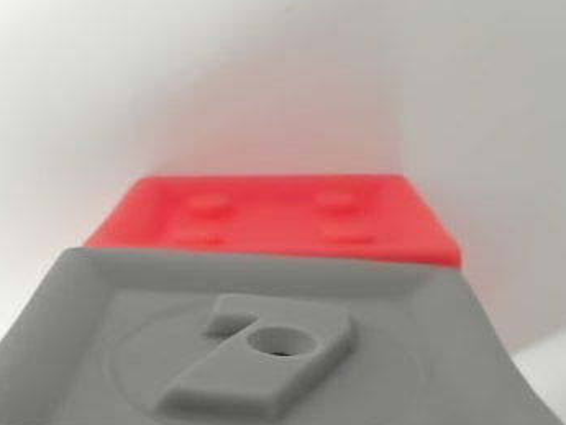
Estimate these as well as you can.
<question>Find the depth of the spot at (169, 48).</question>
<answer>16.1 cm</answer>
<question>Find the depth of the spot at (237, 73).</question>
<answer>16.2 cm</answer>
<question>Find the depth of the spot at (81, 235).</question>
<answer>17.0 cm</answer>
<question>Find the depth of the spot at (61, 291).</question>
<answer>9.9 cm</answer>
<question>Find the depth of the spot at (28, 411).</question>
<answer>7.7 cm</answer>
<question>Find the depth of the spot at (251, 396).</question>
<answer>7.8 cm</answer>
